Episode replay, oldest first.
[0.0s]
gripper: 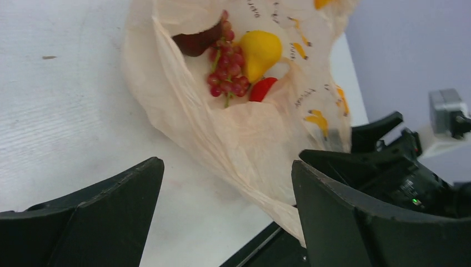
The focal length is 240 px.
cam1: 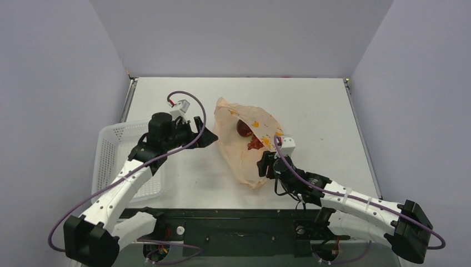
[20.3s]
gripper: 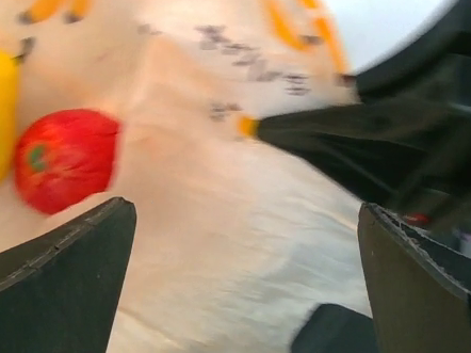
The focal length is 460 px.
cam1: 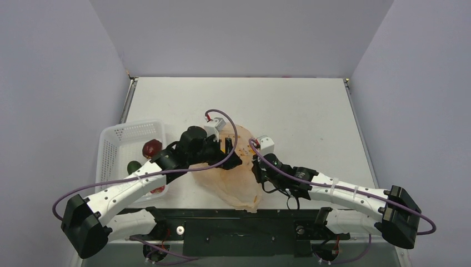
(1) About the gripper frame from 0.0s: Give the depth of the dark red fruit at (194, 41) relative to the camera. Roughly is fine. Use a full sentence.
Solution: The camera is 328 mm from the dark red fruit at (194, 41).
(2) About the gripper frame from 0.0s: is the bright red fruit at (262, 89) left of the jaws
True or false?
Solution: false
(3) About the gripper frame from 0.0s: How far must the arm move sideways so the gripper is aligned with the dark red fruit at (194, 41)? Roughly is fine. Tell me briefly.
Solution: Something like 52 mm left.
